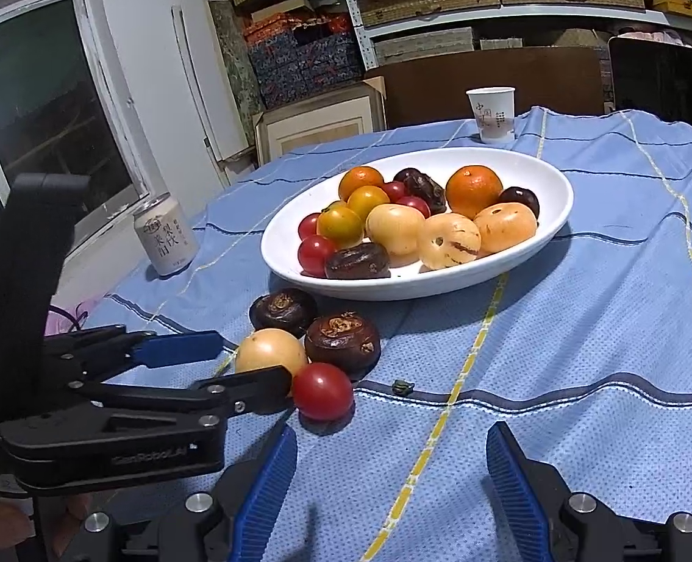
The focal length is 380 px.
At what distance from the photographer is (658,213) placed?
240 millimetres

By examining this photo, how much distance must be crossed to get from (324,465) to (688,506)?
0.523 ft

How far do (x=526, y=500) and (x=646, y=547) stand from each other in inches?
1.31

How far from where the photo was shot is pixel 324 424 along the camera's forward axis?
17.8 cm

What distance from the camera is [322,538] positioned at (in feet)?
0.407

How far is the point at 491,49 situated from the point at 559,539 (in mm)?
1462

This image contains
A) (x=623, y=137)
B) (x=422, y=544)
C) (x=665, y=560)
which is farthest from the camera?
(x=623, y=137)

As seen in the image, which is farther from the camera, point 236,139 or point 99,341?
point 236,139

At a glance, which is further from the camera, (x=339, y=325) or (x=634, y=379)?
(x=339, y=325)

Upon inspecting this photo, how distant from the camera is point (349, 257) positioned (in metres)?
0.245

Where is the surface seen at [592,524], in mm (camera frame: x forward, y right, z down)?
(53, 50, 49)

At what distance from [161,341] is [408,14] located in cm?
145.9

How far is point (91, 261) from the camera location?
114.6cm

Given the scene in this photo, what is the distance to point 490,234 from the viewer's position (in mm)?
223

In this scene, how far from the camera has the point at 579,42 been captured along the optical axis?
97.1 centimetres

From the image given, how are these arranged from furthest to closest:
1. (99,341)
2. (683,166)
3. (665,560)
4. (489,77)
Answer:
(489,77) → (683,166) → (99,341) → (665,560)

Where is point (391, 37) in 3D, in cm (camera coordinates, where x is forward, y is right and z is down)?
(128.0, 14.3, -99.3)

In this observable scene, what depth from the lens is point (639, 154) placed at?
1.205 ft

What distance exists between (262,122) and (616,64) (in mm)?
1470

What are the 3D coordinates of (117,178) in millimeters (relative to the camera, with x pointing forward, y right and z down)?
(1281, -929, -439)

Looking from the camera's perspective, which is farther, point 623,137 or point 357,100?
point 357,100

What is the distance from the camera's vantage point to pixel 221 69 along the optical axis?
149.6 cm

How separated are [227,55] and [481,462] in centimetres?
191.6
